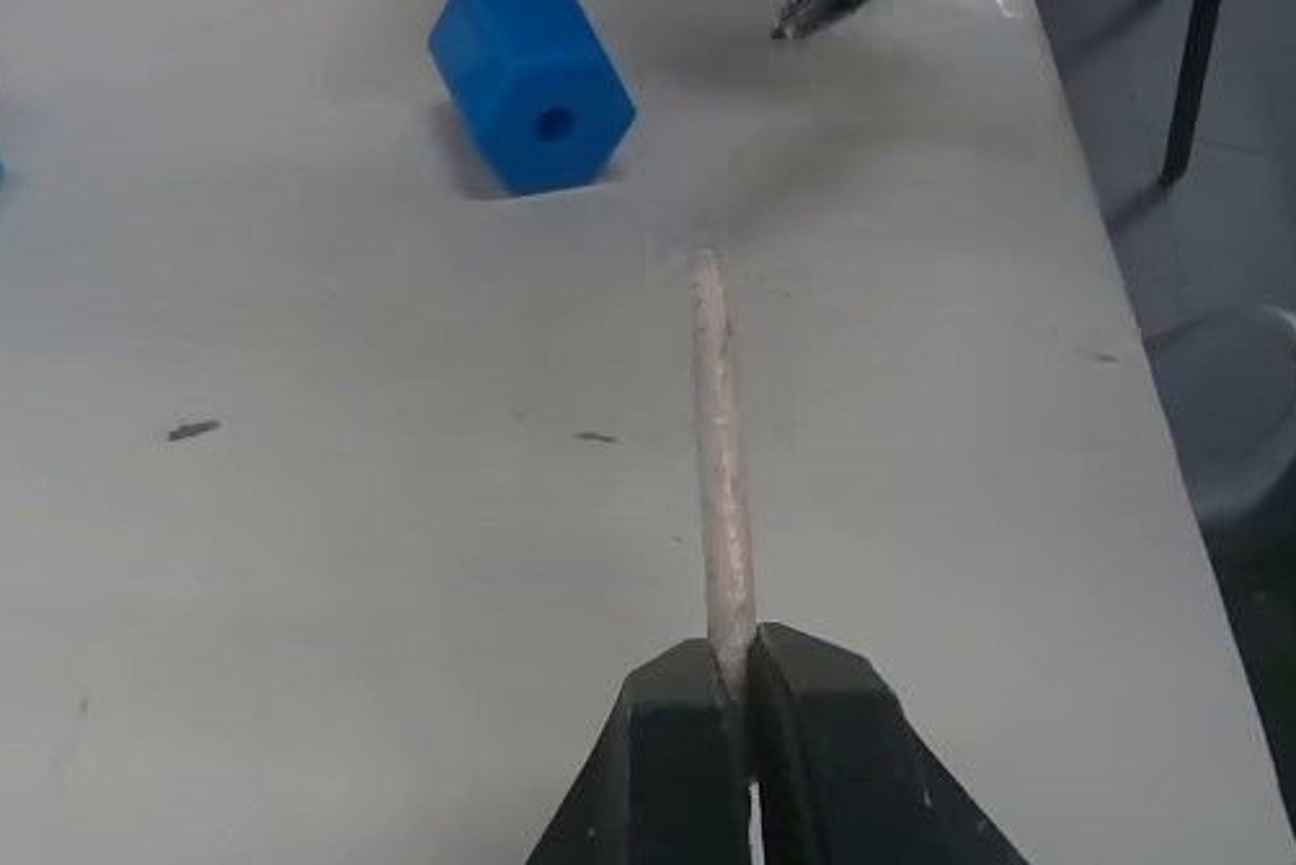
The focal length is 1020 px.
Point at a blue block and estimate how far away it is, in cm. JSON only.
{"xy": [538, 96], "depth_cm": 17.4}
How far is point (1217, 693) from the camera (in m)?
0.15
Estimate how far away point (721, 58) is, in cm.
21.9
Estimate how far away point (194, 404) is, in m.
0.16
